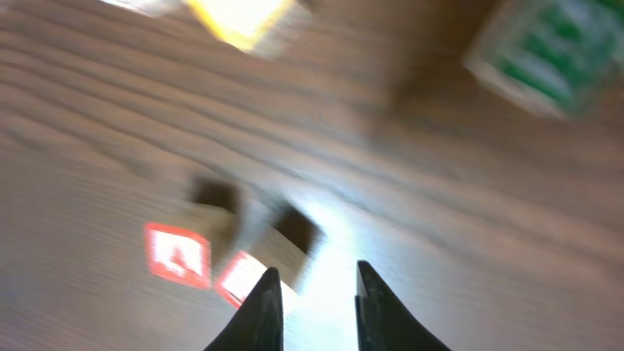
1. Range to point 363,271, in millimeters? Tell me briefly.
The camera is separated from point 363,271 by 83 millimetres.
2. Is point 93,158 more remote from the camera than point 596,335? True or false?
true
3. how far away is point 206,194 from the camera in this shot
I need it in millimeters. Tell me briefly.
Measured from the camera, point 206,194 is 175 millimetres away.
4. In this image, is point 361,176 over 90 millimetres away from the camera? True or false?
true
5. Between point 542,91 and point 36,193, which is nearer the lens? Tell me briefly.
Comparing point 36,193 with point 542,91, the nearer to the camera is point 542,91.
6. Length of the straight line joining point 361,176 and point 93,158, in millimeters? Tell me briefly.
A string stretched from point 361,176 to point 93,158 would measure 160 millimetres.
